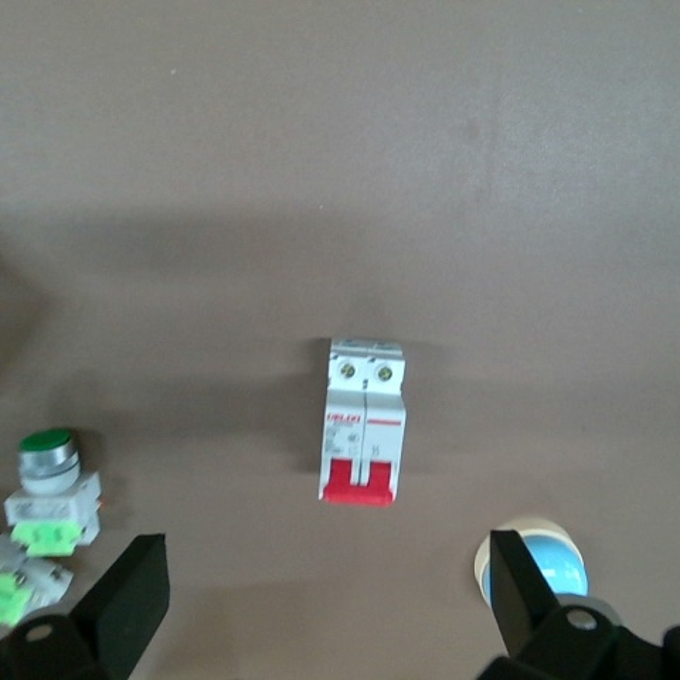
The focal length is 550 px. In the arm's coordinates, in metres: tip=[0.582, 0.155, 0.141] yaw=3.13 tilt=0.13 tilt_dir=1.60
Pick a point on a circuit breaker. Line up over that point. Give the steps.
Circuit breaker: at (364, 421)
Where the gripper would land: (337, 430)
Offset right in the image: about 0.012 m
Offset up in the image: about 0.004 m
Image right, in the arm's axes = (cos(yaw), sin(yaw)) = (cos(3.13), sin(3.13)) = (-1.000, 0.012)
Image up, in the arm's axes = (-sin(yaw), cos(yaw)) = (-0.012, -1.000)
Move = offset right * image right + offset up * image up = 0.012 * (-1.000, 0.012) + 0.004 * (-0.012, -1.000) = (-0.012, -0.004) m
Goal = tip + move = (0.582, 0.155) + (-0.012, -0.004) = (0.570, 0.151) m
Length of the move = sqrt((-0.012)^2 + (-0.004)^2) = 0.013 m
Lined up already (within 0.02 m)? 0.013 < 0.02, so yes
